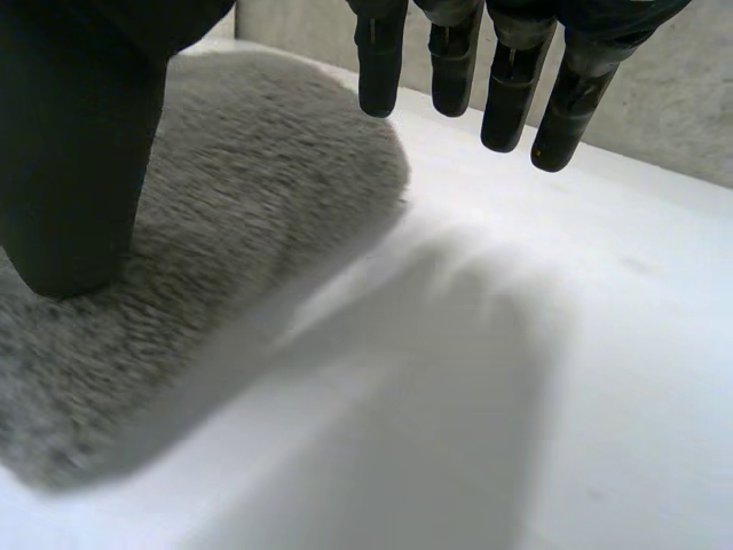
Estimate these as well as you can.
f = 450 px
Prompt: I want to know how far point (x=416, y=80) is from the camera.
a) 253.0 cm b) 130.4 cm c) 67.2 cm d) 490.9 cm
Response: c)

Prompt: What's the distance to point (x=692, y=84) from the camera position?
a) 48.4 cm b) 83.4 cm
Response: a)

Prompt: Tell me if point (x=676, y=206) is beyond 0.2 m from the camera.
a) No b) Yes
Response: b)

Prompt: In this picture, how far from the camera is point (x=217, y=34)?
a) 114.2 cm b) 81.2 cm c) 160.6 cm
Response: b)

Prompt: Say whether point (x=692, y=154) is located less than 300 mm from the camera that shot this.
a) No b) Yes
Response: a)

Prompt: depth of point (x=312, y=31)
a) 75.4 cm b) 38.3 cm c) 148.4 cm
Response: a)

